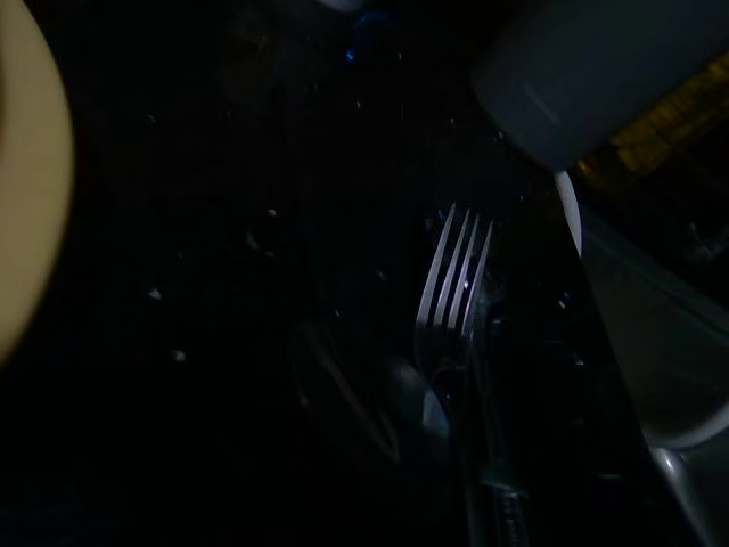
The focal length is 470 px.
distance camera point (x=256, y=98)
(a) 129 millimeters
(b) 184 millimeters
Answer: (b) 184 millimeters
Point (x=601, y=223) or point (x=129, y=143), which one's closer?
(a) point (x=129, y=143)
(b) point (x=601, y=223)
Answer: (a) point (x=129, y=143)
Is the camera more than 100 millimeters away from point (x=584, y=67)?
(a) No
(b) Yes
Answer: (b) Yes
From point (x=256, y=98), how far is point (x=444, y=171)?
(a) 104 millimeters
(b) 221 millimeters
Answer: (a) 104 millimeters
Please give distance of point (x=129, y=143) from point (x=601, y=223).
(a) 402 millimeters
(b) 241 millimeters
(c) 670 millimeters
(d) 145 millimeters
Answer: (a) 402 millimeters
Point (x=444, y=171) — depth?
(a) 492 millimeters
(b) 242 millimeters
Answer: (b) 242 millimeters
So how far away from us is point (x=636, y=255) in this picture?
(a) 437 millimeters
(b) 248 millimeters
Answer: (a) 437 millimeters
